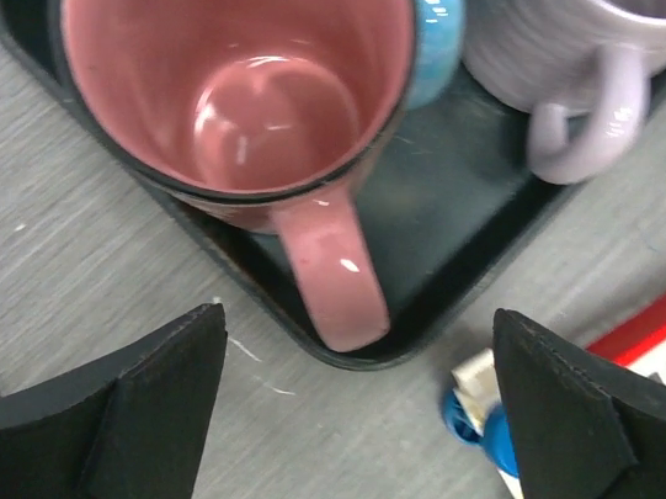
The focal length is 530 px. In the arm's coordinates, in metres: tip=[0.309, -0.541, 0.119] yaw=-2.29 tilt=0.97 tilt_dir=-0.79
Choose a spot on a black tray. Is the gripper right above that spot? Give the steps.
Black tray: pixel (456, 205)
Spot straight below the gripper: (357, 322)
Error right in the picture ≈ 0.054 m
Error up in the picture ≈ 0.052 m
Picture right, in the arm's axes = (cos(yaw), sin(yaw)) = (cos(-2.29), sin(-2.29)) = (-0.659, -0.752)
Picture up, in the arm's axes = (-sin(yaw), cos(yaw)) = (0.752, -0.659)
Move = error right × picture right + error up × picture up = 0.054 × (-0.659, -0.752) + 0.052 × (0.752, -0.659) = (0.004, -0.075) m
Goal = tip + move = (0.309, -0.541) + (0.004, -0.075) = (0.313, -0.616) m
Distance to move = √(0.004² + (-0.075)²) = 0.075 m
Lined up (within 0.02 m)? 0.075 ≥ 0.02, so no
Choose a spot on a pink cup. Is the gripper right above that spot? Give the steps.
Pink cup: pixel (284, 132)
Spot straight below the gripper: (357, 322)
Error right in the picture ≈ -0.024 m
Error up in the picture ≈ 0.077 m
Picture right, in the arm's axes = (cos(yaw), sin(yaw)) = (cos(-2.29), sin(-2.29)) = (-0.659, -0.752)
Picture up, in the arm's axes = (-sin(yaw), cos(yaw)) = (0.752, -0.659)
Move = error right × picture right + error up × picture up = -0.024 × (-0.659, -0.752) + 0.077 × (0.752, -0.659) = (0.074, -0.033) m
Goal = tip + move = (0.309, -0.541) + (0.074, -0.033) = (0.383, -0.574) m
Distance to move = √(0.074² + (-0.033)²) = 0.081 m
Lined up (within 0.02 m)? 0.081 ≥ 0.02, so no
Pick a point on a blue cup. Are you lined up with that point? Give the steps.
Blue cup: pixel (445, 46)
Spot straight below the gripper: (357, 322)
Error right in the picture ≈ 0.027 m
Error up in the picture ≈ 0.082 m
Picture right, in the arm's axes = (cos(yaw), sin(yaw)) = (cos(-2.29), sin(-2.29)) = (-0.659, -0.752)
Picture up, in the arm's axes = (-sin(yaw), cos(yaw)) = (0.752, -0.659)
Move = error right × picture right + error up × picture up = 0.027 × (-0.659, -0.752) + 0.082 × (0.752, -0.659) = (0.044, -0.074) m
Goal = tip + move = (0.309, -0.541) + (0.044, -0.074) = (0.353, -0.615) m
Distance to move = √(0.044² + (-0.074)²) = 0.086 m
Lined up (within 0.02 m)? 0.086 ≥ 0.02, so no
